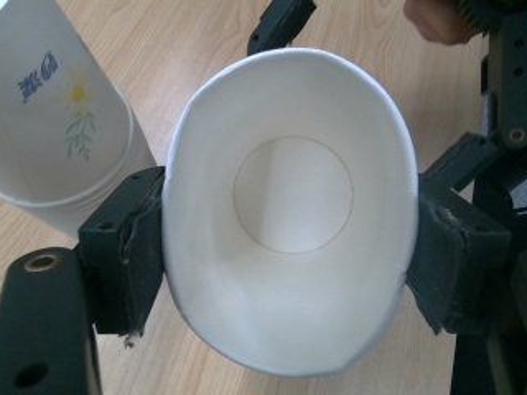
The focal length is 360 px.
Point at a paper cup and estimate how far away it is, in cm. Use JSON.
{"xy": [290, 191], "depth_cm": 13.0}
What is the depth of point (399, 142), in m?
0.090
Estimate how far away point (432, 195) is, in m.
0.087
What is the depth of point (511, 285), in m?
0.068
